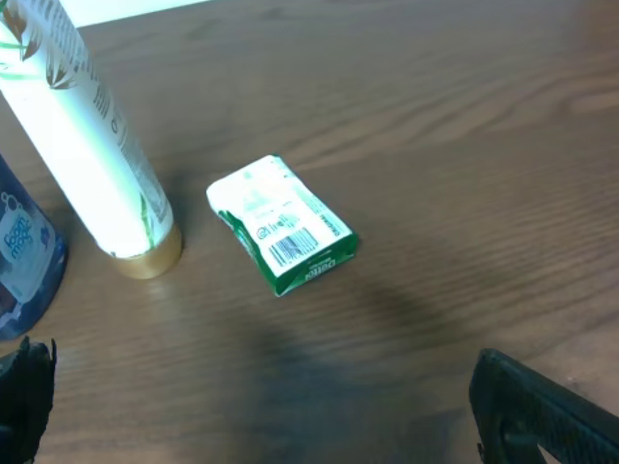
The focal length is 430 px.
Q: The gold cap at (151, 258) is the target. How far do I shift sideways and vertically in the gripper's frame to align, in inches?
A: left 2.6 inches, then down 2.1 inches
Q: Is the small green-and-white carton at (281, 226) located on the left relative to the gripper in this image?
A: nope
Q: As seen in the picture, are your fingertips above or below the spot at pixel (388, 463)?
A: above
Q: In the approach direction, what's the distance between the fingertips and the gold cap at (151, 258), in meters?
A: approximately 0.152 meters
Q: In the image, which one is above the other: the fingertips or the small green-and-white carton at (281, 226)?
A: the small green-and-white carton at (281, 226)
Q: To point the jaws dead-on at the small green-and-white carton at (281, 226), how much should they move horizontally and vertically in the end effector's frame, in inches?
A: right 0.4 inches, then down 1.2 inches
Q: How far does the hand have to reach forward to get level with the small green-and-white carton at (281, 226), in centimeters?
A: approximately 14.9 centimeters
